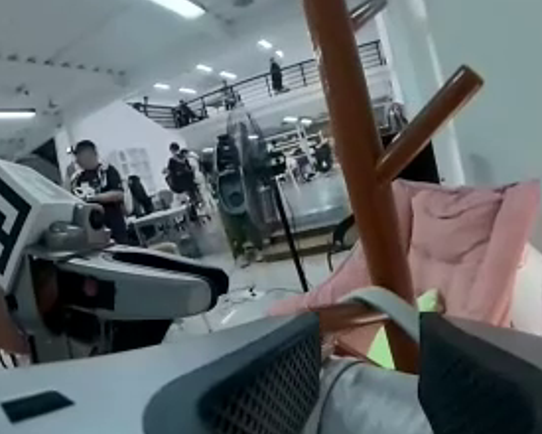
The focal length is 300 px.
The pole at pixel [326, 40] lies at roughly 7.1 inches from the camera.
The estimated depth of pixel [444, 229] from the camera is 31.8 inches.
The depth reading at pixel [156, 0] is 82.0 inches.
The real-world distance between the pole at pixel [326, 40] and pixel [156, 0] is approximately 105.3 inches.
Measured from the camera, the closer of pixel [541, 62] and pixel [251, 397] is pixel [251, 397].
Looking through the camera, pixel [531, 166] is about 28.7 inches away.
